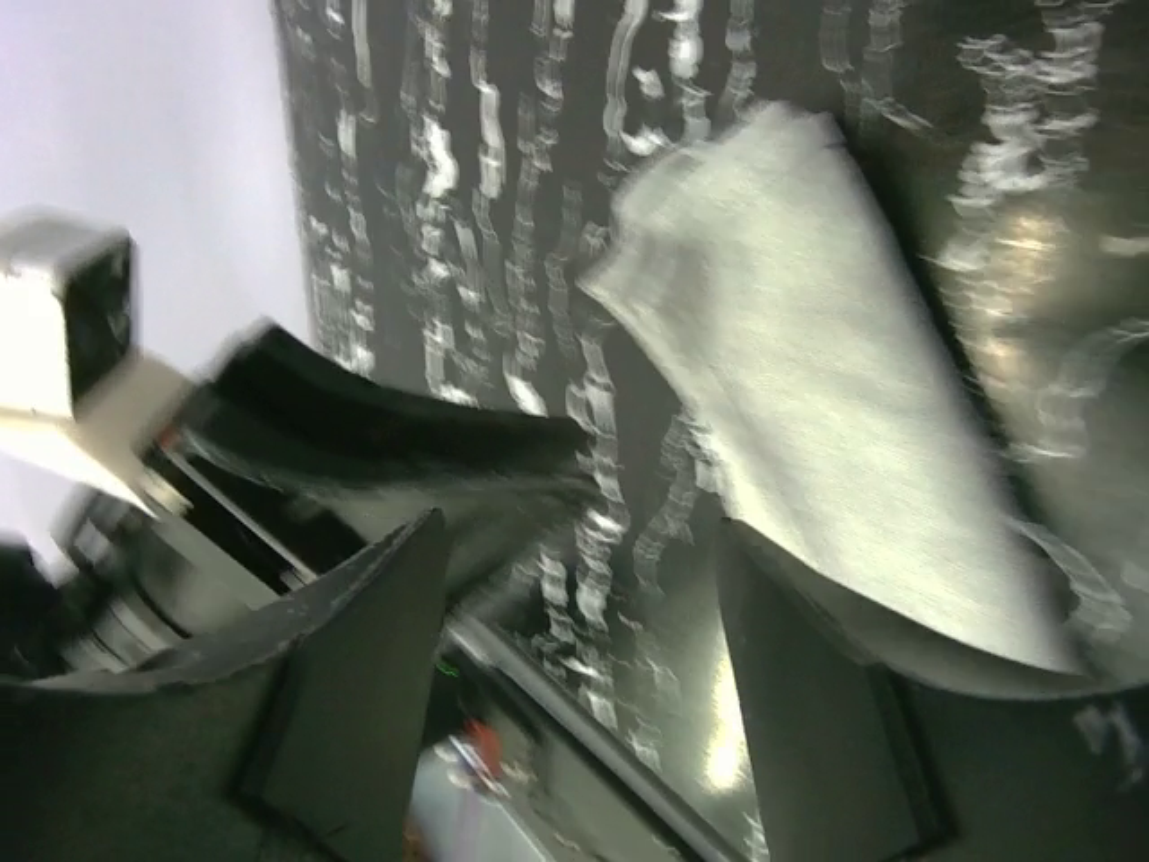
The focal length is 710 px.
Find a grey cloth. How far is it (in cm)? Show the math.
Pixel: (756, 277)
Opposite edges: (728, 486), (955, 370)
Size in the image = √((955 − 728)² + (486 − 370)²) = 255 px
True size ≈ 8.5 cm
Depth = focal length × true size ÷ size in the image = 710 × 8.5 ÷ 255 = 23.7 cm
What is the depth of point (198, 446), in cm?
18.5
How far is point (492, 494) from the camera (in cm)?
22.0
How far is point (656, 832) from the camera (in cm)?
38.1
